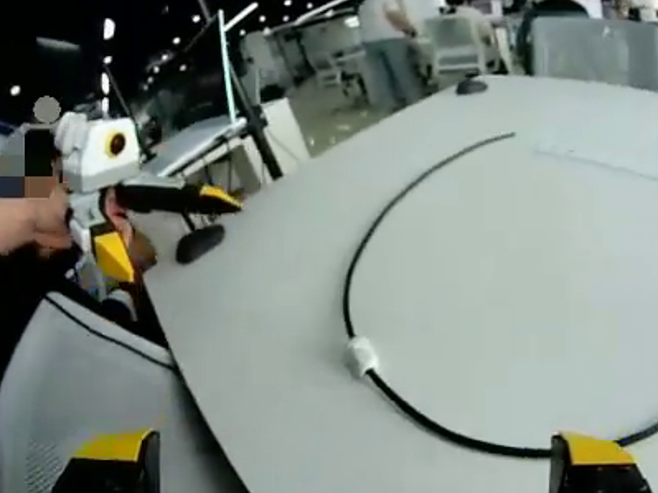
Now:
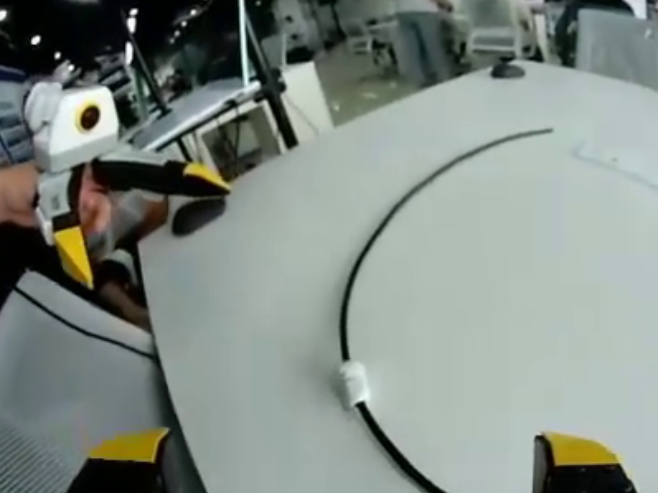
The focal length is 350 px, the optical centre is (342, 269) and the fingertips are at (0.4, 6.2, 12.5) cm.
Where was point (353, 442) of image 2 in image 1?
[366, 405]
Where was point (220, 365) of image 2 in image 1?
[237, 363]
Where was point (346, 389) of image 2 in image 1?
[355, 360]
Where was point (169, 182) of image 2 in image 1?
[186, 202]
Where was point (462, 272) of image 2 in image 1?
[444, 261]
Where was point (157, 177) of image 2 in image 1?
[176, 198]
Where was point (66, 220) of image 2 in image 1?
[104, 227]
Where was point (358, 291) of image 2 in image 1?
[357, 282]
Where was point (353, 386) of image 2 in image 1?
[362, 356]
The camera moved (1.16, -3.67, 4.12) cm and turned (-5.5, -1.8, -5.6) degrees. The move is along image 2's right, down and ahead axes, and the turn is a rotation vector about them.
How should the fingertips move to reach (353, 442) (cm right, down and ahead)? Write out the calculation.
Match in image 1: (366, 405)
Lens distortion: too large to triangulate
Estimated depth ≈ 21.1 cm
Right of the camera ≈ 0.7 cm
Down from the camera ≈ 11.5 cm
From the fingertips = (right, down, depth) − fingertips = (0.7, 11.5, 21.1) − (0.4, 6.2, 12.5) = (0.3, 5.3, 8.6) cm
Between the fingers? no
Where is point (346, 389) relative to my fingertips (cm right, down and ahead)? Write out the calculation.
Match in image 1: (355, 360)
Lens distortion: small
Without the rotation = (355, 360) rotated by (5.5, 1.8, 5.6) degrees = (358, 326)
Disparity in y = 326 − 389 = -63 px
Pixels from centre = 326 − 269 = 57 px
Depth = (focal length × move down − pixels from centre × move ahead) / disparity = (350 × (-3.67) − 57 × 4.12) / (-63) = (-1284.5 − 234.84) / (-63) = -1519.34 / (-63) = 24.1 cm
Right of the camera ≈ 0.3 cm
Down from the camera ≈ 8.6 cm
From the fingertips = (right, down, depth) − fingertips = (0.3, 8.6, 24.1) − (0.4, 6.2, 12.5) = (-0.1, 2.4, 11.6) cm
Between the fingers? no
